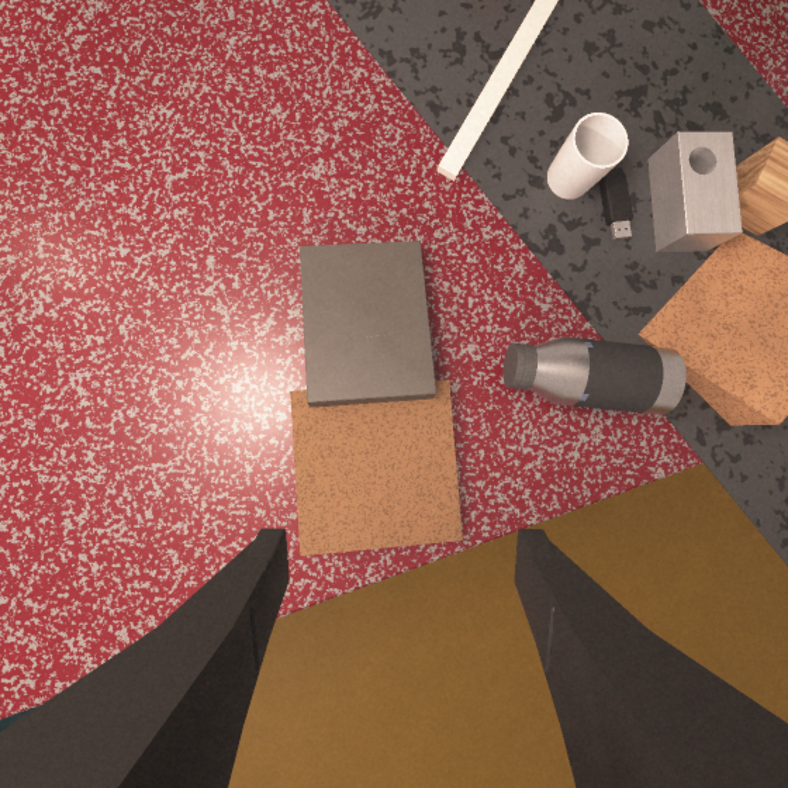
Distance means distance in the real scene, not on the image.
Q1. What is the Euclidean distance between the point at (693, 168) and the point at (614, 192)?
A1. Approximately 60 mm.

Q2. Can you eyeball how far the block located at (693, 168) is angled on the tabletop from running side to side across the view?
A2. Approximately 87°.

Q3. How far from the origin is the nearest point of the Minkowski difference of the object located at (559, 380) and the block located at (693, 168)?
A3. Approximately 77 mm.

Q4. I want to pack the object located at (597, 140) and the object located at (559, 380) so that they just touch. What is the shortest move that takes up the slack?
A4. Approximately 107 mm.

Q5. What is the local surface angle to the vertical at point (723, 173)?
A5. Approximately 90°.

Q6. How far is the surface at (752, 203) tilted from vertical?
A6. Approximately 0°.

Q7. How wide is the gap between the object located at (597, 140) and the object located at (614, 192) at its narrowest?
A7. Approximately 6 mm.

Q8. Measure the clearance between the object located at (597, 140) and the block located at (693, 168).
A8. Approximately 45 mm.

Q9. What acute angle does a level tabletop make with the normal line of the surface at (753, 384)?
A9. Approximately 67°.

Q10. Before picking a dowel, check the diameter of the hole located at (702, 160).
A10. Approximately 20 mm.

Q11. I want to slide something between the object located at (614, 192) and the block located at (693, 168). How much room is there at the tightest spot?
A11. Approximately 21 mm.

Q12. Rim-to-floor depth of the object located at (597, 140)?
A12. Approximately 42 mm.

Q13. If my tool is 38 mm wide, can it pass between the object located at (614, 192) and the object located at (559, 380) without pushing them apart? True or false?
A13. True.

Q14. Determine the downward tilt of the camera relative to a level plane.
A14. Approximately 84°.

